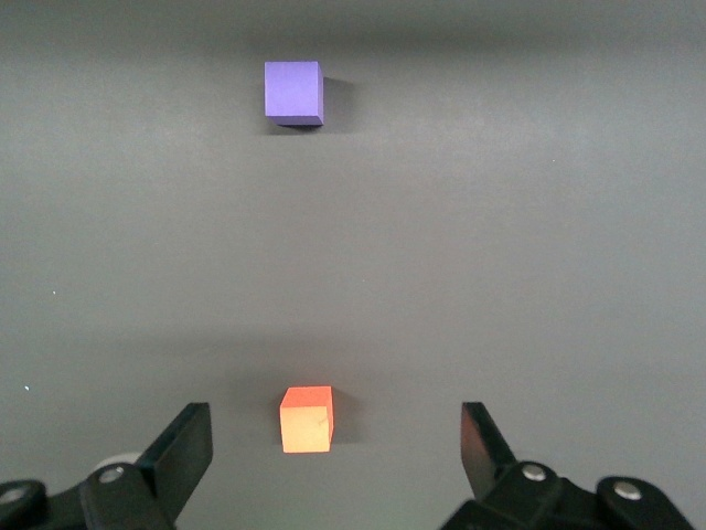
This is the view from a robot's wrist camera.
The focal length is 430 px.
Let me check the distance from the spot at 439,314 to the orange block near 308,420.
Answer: That's roughly 220 mm.
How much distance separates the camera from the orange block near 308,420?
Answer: Its depth is about 541 mm.
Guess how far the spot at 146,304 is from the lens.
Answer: Approximately 588 mm.
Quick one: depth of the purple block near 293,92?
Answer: 485 mm.
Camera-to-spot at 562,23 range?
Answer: Somewhere near 518 mm.
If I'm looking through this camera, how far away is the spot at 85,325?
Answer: About 596 mm from the camera.
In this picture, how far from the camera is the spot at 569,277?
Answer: Its depth is about 562 mm.
